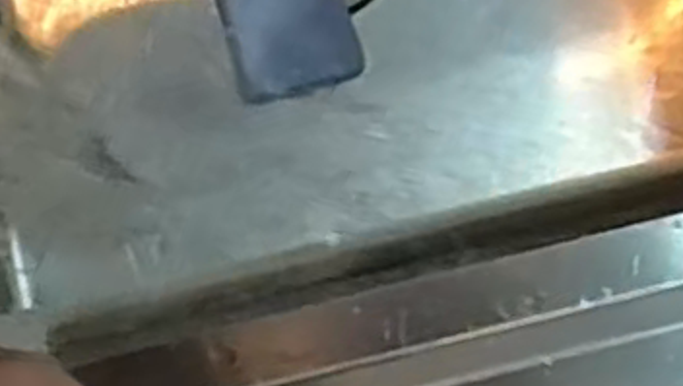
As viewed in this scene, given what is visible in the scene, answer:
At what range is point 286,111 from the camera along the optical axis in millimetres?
712

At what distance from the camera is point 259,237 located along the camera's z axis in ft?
2.31

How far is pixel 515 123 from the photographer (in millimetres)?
712

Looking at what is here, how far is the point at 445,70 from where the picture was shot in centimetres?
71.1

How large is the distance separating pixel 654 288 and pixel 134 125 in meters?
0.34

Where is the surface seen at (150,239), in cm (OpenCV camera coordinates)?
(-11.2, 2.7, 70.6)

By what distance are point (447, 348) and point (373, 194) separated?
228mm

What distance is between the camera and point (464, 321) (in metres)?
0.49

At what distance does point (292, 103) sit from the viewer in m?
0.71

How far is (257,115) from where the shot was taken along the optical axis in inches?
28.01

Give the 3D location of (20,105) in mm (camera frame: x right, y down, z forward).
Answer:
(-127, -35, 480)

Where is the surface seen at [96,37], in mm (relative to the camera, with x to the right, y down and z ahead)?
(-147, -93, 724)

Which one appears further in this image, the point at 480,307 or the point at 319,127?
the point at 319,127

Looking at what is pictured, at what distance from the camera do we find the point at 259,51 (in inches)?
27.01

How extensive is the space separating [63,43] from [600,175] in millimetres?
329

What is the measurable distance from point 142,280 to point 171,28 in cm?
15.0

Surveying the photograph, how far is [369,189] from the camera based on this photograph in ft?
2.31

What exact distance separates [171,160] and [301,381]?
0.26 meters

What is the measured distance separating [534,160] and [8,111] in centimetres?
33.8

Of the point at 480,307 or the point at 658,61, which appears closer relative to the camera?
the point at 480,307

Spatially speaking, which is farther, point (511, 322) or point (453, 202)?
point (453, 202)
